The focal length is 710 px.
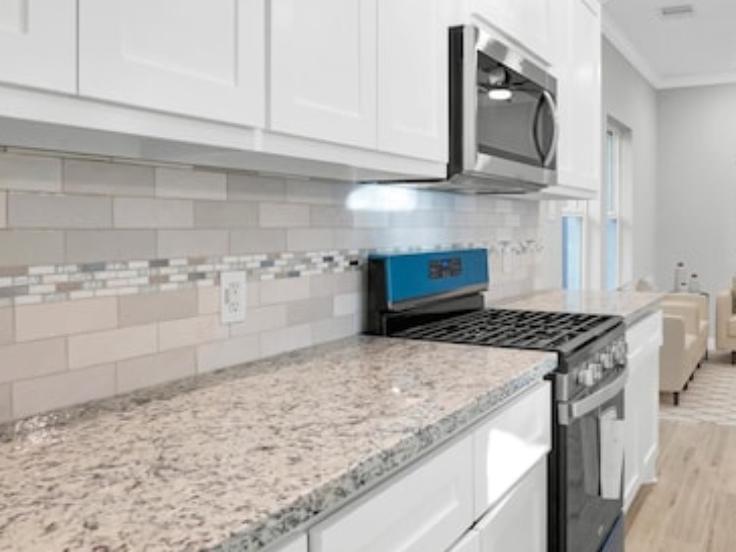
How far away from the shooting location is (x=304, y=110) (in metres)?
1.36

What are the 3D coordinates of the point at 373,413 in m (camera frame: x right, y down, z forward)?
(0.01, 0.23, 1.20)

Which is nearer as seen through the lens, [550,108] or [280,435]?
[280,435]

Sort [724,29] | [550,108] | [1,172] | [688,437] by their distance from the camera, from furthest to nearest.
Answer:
[724,29]
[688,437]
[550,108]
[1,172]

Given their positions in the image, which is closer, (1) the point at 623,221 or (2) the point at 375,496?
(2) the point at 375,496

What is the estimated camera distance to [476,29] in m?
1.88

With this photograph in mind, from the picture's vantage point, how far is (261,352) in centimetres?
172

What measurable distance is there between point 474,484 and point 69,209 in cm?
86

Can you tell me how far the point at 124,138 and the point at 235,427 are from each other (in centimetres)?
47

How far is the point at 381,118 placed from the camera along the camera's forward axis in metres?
1.59

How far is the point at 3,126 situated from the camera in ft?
3.34

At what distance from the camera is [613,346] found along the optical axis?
2.14 metres

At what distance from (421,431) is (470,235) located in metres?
1.71

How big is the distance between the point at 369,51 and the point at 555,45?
1336 millimetres

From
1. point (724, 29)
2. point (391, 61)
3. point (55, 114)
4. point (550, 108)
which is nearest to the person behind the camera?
point (55, 114)

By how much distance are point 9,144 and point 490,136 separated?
124 centimetres

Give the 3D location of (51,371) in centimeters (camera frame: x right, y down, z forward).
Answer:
(-52, 16, 128)

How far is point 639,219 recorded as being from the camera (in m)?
6.45

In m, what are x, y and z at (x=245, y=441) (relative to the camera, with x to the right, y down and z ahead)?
(-0.17, 0.24, 1.07)

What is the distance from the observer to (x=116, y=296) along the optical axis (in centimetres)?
139

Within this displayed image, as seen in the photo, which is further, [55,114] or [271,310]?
[271,310]

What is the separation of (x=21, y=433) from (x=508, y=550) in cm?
94

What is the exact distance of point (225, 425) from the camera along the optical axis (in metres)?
1.16
